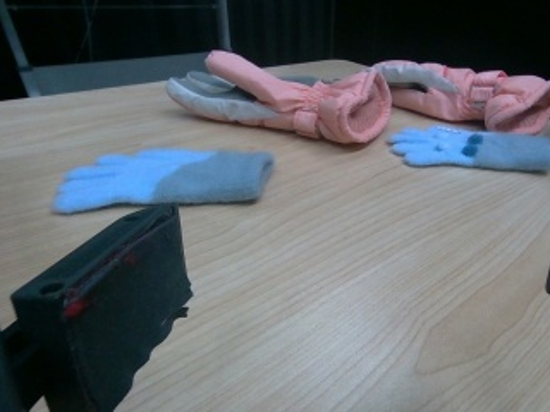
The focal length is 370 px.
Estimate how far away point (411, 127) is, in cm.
37.6
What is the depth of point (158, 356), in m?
0.145
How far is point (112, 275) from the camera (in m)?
0.062
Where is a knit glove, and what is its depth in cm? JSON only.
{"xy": [165, 179], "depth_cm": 24.5}
